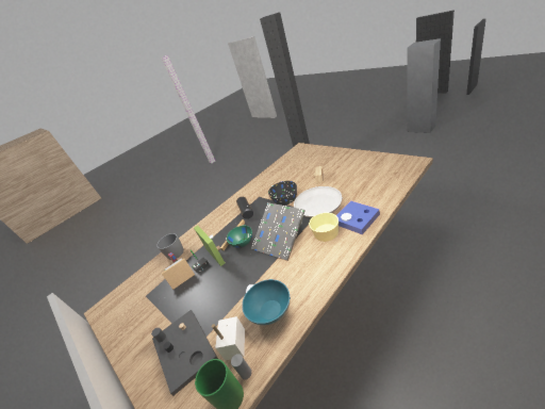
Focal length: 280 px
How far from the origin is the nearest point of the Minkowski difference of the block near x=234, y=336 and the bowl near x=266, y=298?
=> approx. 2 centimetres
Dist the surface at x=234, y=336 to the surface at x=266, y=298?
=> approx. 18 centimetres
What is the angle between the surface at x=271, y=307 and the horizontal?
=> approx. 0°
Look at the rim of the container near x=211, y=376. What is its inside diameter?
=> approx. 7 centimetres
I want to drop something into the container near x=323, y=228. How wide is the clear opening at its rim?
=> approx. 10 centimetres
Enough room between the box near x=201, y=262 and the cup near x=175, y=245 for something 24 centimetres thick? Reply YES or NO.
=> NO
